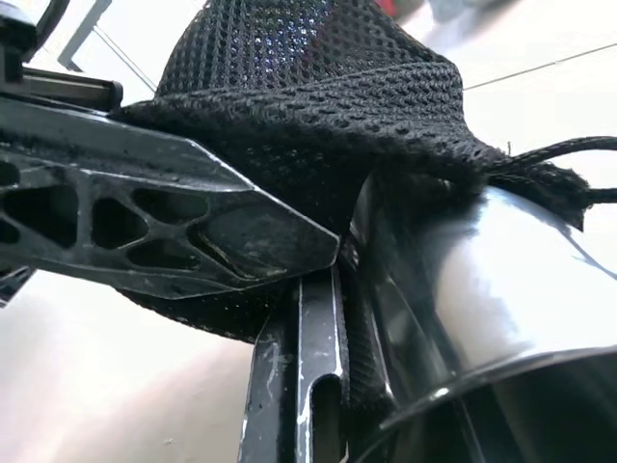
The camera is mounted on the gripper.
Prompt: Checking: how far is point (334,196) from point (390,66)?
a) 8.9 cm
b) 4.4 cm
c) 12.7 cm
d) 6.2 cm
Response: b

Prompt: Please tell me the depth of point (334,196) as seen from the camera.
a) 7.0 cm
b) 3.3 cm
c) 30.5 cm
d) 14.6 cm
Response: a

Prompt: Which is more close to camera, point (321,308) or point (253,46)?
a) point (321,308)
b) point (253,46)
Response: a

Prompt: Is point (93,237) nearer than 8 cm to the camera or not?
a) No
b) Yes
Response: b

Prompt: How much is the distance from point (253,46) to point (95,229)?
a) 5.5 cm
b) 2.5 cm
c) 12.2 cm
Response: a

